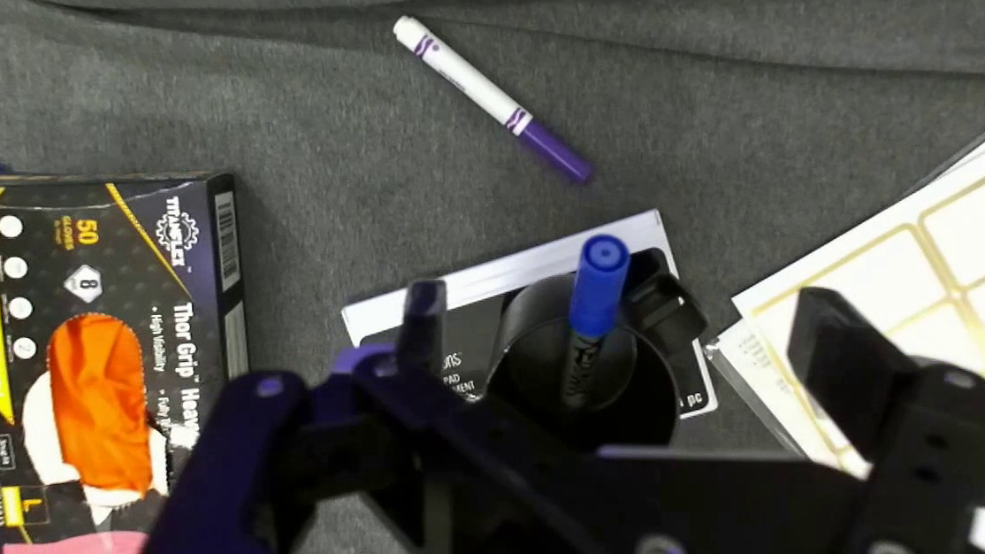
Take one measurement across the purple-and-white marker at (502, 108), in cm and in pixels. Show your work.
Physical size ~ 13.8 cm
Opposite edges: (396, 21), (587, 179)
Size in the image = sqrt((587 - 396)**2 + (179 - 21)**2) = 248 px
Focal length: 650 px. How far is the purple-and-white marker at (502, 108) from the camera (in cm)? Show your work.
Distance from the camera = focal length * physical size / size in the image = 650 * 13.8 / 248 = 36.2 cm
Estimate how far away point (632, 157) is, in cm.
37.0
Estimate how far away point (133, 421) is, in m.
0.34
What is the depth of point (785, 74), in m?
0.36
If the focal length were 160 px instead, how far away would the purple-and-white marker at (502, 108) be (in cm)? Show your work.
Distance from the camera = focal length * physical size / size in the image = 160 * 13.8 / 248 = 8.9 cm
